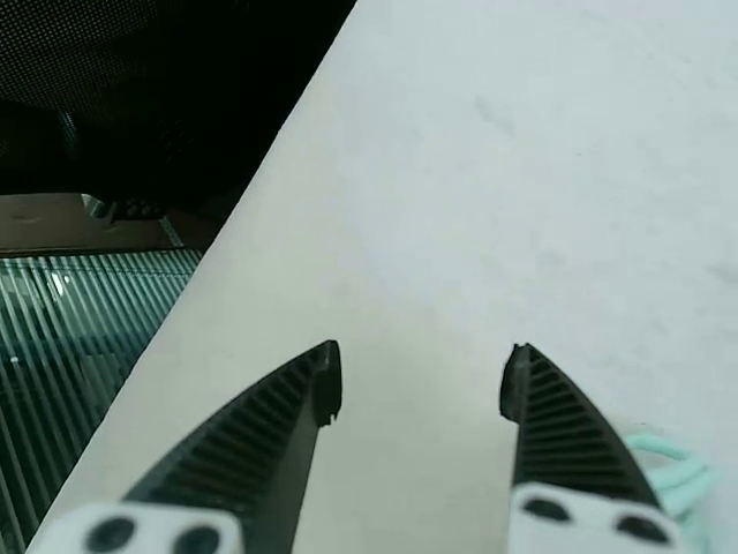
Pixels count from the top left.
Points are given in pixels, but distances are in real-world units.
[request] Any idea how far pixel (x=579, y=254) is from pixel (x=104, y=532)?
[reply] ~20.6 centimetres
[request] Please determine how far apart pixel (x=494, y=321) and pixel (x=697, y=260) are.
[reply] That's roughly 8.7 centimetres.
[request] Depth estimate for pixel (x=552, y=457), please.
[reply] I'd say 9.0 centimetres.
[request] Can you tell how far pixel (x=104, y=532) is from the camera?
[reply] 7.1 centimetres.
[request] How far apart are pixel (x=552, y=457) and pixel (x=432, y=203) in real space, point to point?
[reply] About 19.0 centimetres apart.
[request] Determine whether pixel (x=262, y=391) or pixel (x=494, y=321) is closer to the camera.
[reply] Pixel (x=262, y=391) is nearer the lens.
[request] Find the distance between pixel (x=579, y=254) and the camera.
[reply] Close to 22.8 centimetres.
